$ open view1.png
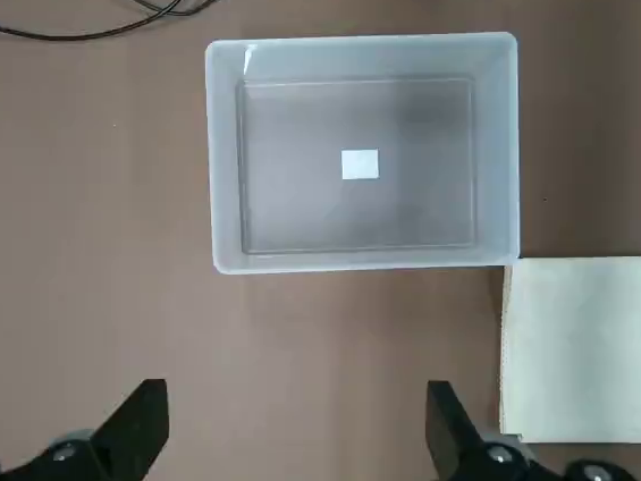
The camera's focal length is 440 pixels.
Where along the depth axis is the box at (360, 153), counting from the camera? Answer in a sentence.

I'd estimate 0.559 m.

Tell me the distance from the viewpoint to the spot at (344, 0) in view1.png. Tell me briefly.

Maybe 0.549 m.

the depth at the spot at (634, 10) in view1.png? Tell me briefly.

0.546 m, roughly.

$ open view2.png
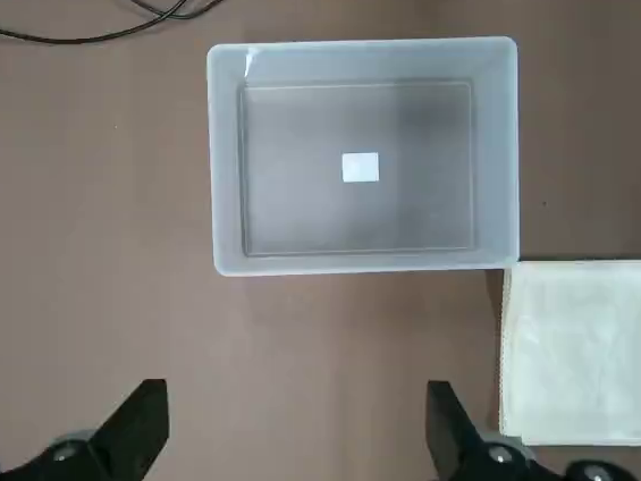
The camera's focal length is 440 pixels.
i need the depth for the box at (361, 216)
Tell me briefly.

Approximately 0.566 m.

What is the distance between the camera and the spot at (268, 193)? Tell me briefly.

Somewhere near 0.565 m.

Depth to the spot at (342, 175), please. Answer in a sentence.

That's 0.563 m.

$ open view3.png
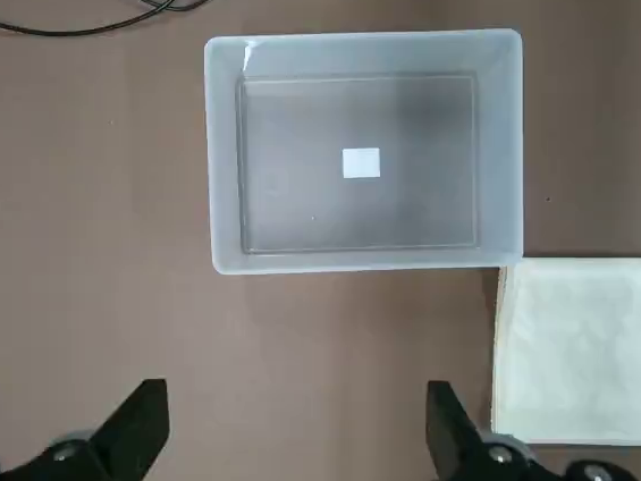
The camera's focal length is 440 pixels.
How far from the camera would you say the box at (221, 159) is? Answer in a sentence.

It's roughly 0.477 m from the lens.

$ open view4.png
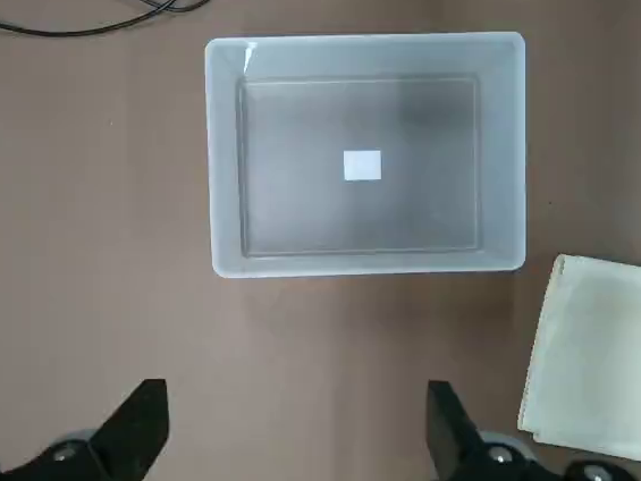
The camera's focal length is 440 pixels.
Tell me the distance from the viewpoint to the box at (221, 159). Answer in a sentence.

Its depth is about 0.473 m.

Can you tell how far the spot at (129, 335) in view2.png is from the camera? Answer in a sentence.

The spot at (129, 335) in view2.png sits about 0.570 m away.

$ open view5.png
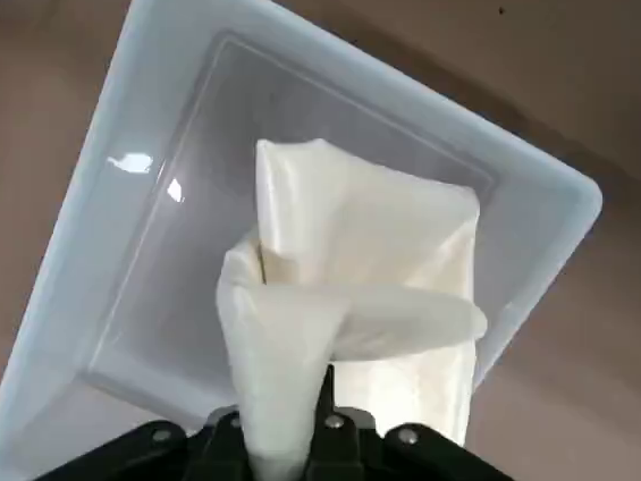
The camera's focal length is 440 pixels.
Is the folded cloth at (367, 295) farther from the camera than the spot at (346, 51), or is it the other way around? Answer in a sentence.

The farther one is the spot at (346, 51).

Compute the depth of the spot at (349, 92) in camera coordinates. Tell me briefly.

About 0.295 m from the camera.

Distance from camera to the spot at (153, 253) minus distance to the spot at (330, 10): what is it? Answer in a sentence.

The gap is 0.049 m.

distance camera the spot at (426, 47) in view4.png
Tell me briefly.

Close to 0.463 m.

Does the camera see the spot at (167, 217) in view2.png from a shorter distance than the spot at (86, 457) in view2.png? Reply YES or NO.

NO.

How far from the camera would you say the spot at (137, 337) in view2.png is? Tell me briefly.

Around 0.570 m.

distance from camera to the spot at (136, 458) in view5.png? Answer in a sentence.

The camera is 0.095 m from the spot at (136, 458) in view5.png.

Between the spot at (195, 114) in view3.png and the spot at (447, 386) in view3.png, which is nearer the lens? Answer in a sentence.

That's the spot at (447, 386) in view3.png.

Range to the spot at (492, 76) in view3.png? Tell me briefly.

Close to 0.504 m.

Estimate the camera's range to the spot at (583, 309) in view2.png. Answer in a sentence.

The depth is 0.558 m.

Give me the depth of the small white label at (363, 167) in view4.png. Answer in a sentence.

Its depth is about 0.549 m.

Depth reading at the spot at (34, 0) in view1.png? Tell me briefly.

Depth: 0.552 m.

